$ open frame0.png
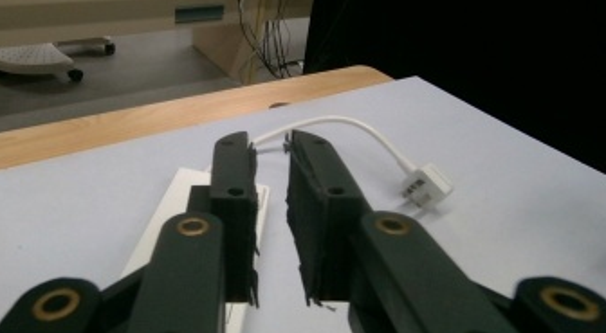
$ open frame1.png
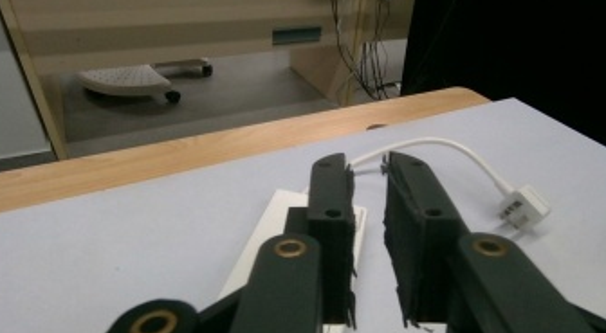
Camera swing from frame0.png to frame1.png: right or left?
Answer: Left
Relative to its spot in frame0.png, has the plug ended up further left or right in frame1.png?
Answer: Right
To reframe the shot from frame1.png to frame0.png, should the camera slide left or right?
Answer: Right
